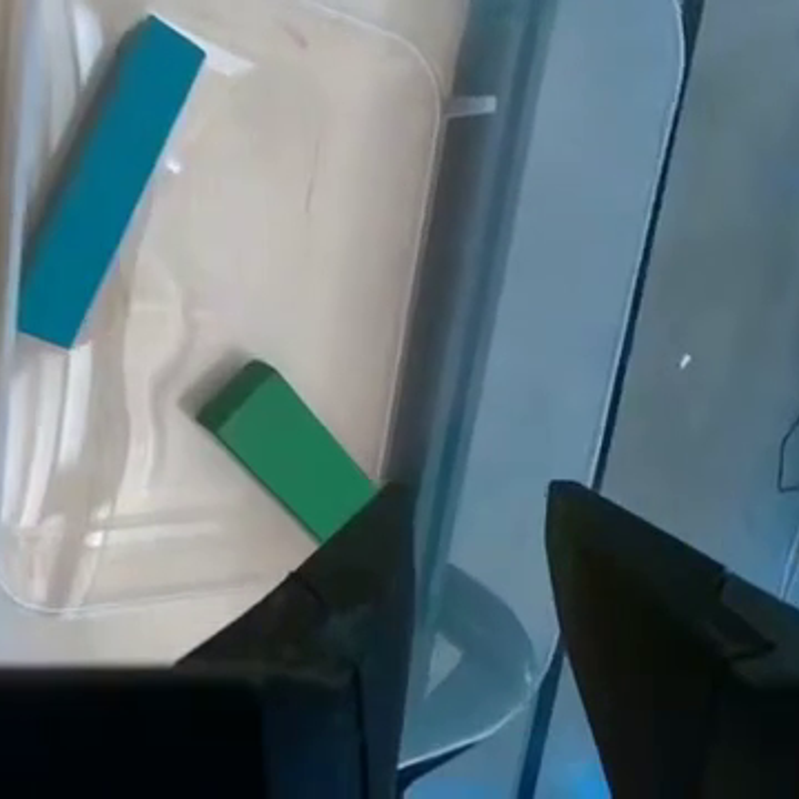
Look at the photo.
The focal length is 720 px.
In the picture from the camera on the wrist, what's the up/down difference between the blue block near x=120, y=140 and the gripper's direction line (mm)? Tell me briefly. -> Jog 54 mm up.
How far sideways must you move the gripper to be aligned with the dark green block near x=258, y=418 (mm)? Tell me briefly. -> Best guess: 51 mm to the left.
Measure the sideways offset of the blue block near x=120, y=140 from the jaws. Answer in mm. Tell me briefly. -> From here, 72 mm to the left.
Tell me how much farther the gripper must advance to line up with the dark green block near x=258, y=418. Answer in mm. Tell me briefly. -> About 88 mm.
